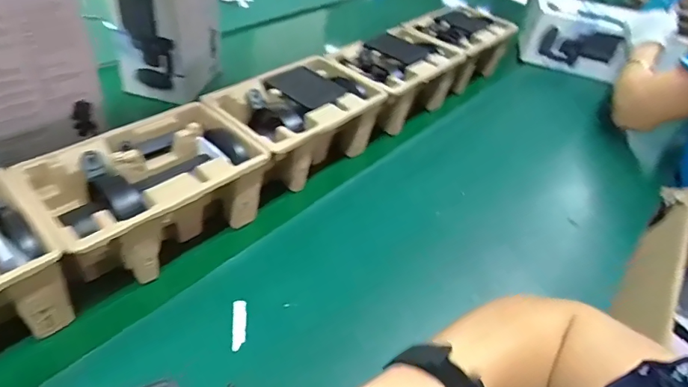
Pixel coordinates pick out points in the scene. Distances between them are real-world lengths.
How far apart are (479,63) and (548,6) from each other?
238 millimetres

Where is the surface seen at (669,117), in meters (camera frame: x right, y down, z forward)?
(0.583, -0.138, 0.820)

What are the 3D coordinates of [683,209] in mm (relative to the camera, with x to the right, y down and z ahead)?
(457, 21, 618)

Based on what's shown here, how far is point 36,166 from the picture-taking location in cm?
42.9

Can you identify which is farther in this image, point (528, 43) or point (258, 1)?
point (258, 1)

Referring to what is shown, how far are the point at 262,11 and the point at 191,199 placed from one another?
209.4cm

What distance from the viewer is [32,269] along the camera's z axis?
1.152 feet

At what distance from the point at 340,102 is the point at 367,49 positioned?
0.582 feet

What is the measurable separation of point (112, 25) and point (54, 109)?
21.0 cm

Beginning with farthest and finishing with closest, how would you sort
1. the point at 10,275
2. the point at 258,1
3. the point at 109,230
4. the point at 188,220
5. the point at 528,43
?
the point at 258,1 → the point at 528,43 → the point at 188,220 → the point at 109,230 → the point at 10,275

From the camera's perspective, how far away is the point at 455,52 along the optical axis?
31.67 inches

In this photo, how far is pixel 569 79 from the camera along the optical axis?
100.7cm

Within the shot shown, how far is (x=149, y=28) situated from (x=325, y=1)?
5.647ft

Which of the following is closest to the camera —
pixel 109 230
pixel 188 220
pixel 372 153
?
pixel 109 230

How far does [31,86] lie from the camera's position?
1.632ft

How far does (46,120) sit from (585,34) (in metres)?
1.059

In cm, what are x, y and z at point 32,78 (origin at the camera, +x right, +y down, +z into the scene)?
(-36.5, -13.5, 49.7)

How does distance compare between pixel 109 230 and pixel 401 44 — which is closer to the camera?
pixel 109 230

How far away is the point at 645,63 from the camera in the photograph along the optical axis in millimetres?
852

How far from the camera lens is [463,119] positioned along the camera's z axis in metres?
0.796

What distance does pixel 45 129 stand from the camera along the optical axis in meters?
0.528

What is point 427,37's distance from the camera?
828 millimetres

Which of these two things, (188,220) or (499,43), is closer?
(188,220)
